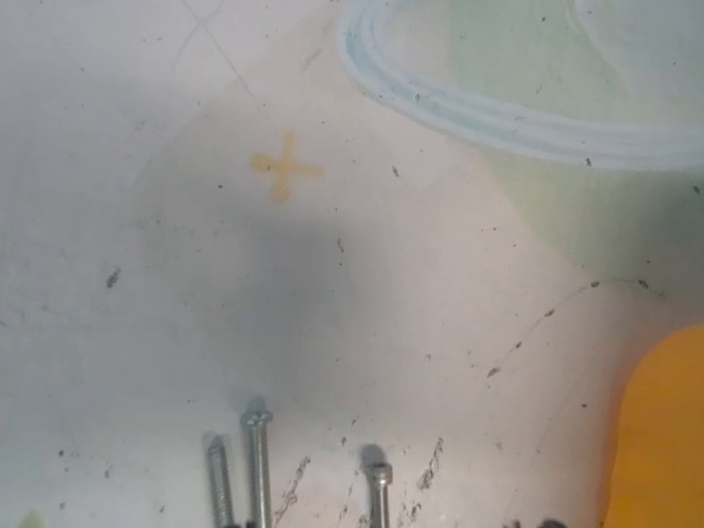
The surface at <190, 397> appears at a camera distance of 6 inches.
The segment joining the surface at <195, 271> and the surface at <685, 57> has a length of 9 inches.
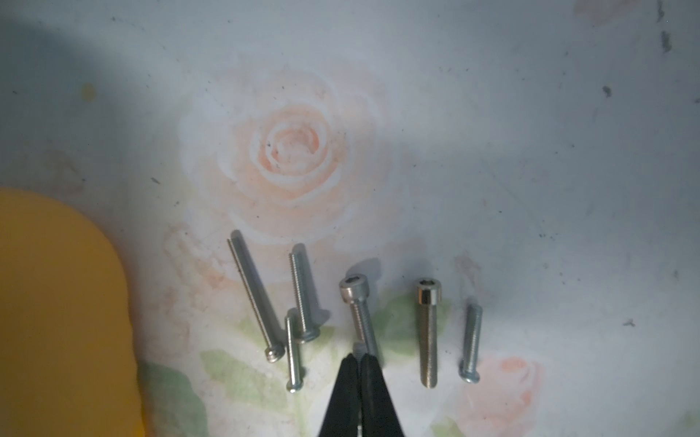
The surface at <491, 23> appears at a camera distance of 4 inches.
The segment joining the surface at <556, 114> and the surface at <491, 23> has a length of 2 inches.
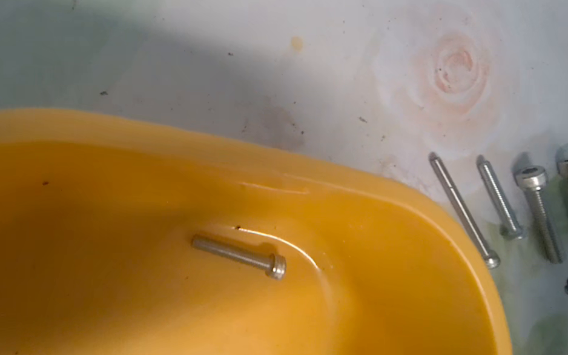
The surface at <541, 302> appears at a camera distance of 9 inches.
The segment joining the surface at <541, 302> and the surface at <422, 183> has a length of 4 inches.
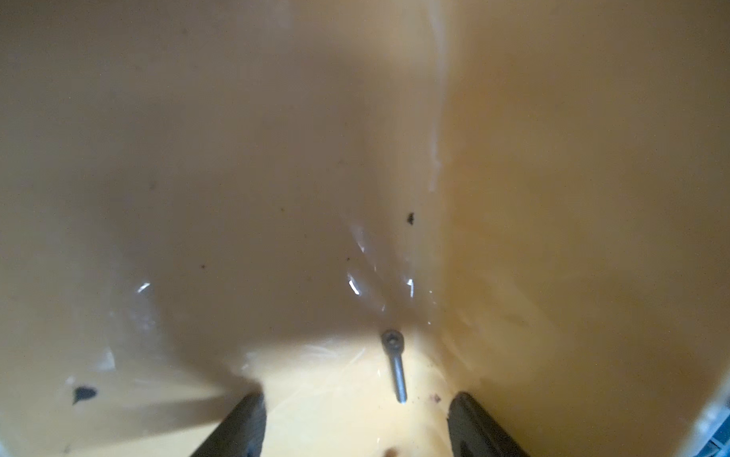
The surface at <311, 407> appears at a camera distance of 4 inches.
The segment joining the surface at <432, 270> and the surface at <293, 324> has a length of 2 inches.
